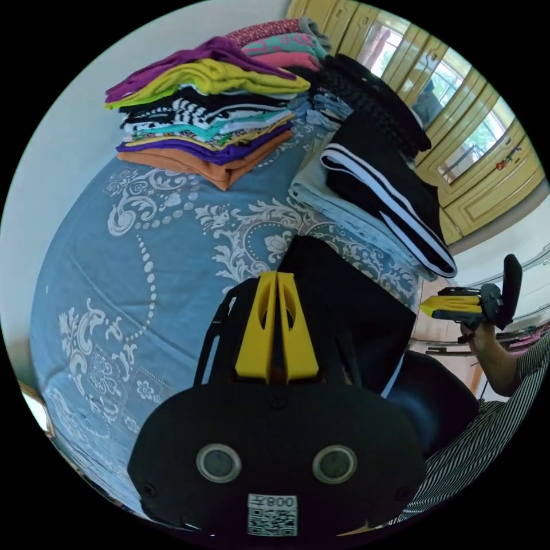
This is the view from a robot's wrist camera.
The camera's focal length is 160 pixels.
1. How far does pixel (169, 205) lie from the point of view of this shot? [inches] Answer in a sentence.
I'd estimate 11.1 in.
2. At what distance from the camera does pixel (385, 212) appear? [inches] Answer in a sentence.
Pixel (385, 212) sits about 9.7 in away.
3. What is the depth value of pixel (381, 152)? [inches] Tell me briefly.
Maybe 9.4 in.
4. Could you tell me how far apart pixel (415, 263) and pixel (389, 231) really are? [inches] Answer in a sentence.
That's roughly 4.8 in.
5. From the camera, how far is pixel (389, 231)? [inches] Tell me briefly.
Depth: 10.9 in.
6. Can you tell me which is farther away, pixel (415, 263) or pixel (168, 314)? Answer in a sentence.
The farther one is pixel (415, 263).
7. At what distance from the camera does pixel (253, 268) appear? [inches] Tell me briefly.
Depth: 10.9 in.
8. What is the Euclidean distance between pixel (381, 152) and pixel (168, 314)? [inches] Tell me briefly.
Estimated: 21.1 in.
